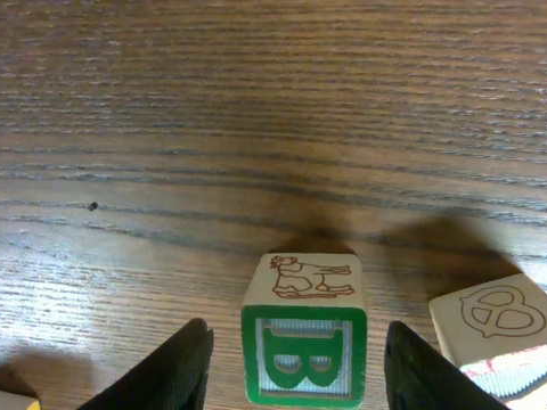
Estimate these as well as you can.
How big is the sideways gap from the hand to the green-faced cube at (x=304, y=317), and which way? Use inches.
0.1 inches to the right
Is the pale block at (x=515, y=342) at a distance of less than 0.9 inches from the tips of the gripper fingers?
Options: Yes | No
No
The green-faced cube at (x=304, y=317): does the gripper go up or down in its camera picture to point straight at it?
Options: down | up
up
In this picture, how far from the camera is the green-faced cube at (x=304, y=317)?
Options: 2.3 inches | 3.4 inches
3.4 inches
